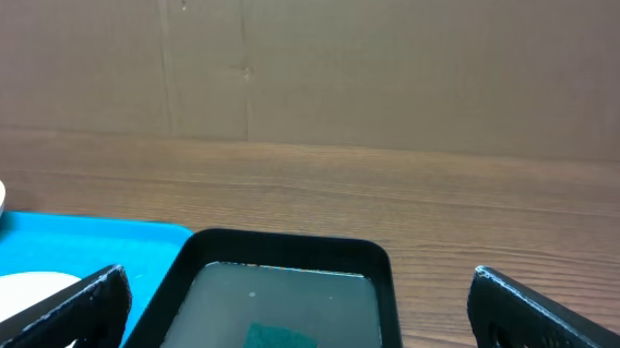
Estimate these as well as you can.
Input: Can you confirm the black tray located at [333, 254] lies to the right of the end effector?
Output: yes
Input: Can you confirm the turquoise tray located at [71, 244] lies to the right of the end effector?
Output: no
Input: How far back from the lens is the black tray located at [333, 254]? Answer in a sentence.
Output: Relative to the camera, the black tray located at [333, 254] sits at a depth of 13.3 inches.
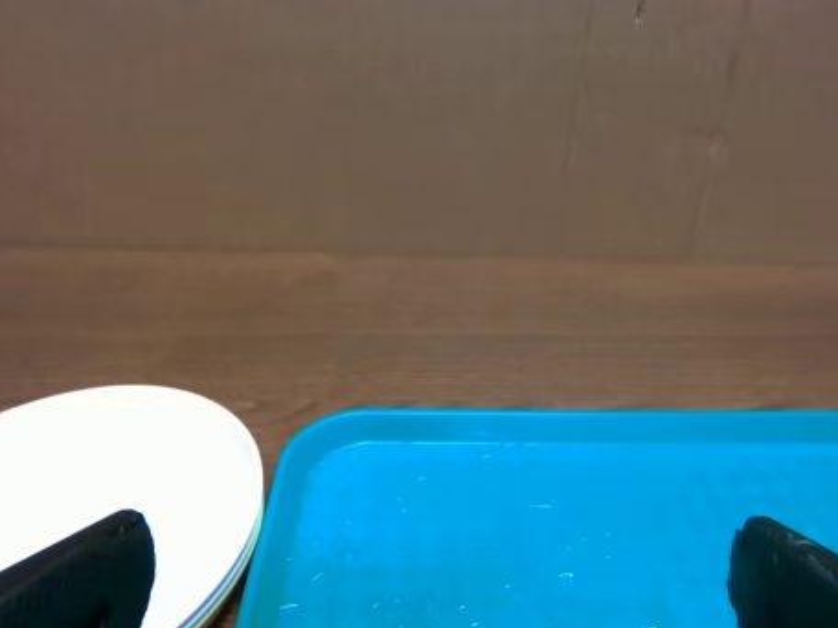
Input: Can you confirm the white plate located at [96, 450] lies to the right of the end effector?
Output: no
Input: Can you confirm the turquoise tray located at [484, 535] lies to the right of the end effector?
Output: yes
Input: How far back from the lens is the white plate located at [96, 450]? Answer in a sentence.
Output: Relative to the camera, the white plate located at [96, 450] sits at a depth of 12.6 inches.
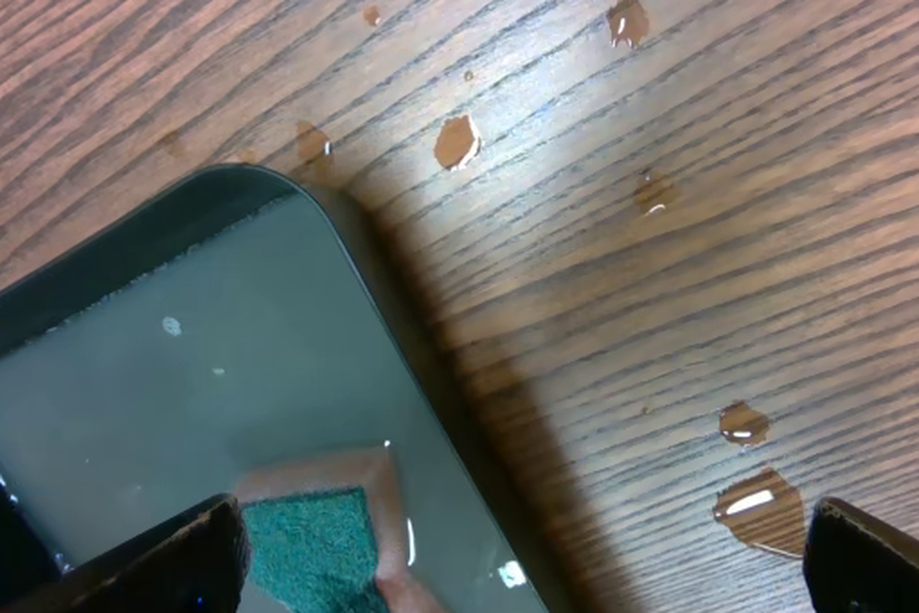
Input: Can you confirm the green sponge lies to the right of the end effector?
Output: no
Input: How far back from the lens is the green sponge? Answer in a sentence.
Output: Relative to the camera, the green sponge sits at a depth of 7.3 inches.
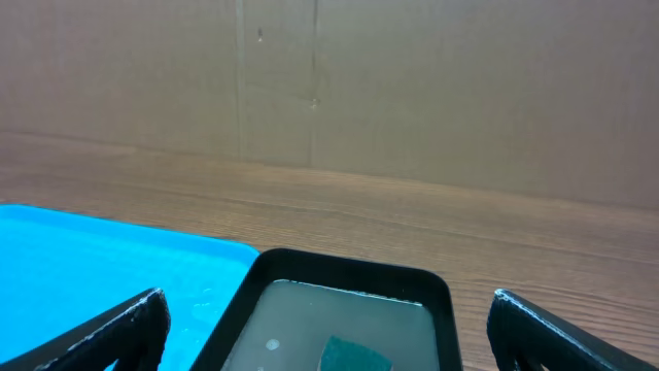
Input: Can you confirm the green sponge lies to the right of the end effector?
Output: yes
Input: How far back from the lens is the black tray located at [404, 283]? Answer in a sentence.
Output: Relative to the camera, the black tray sits at a depth of 13.1 inches.
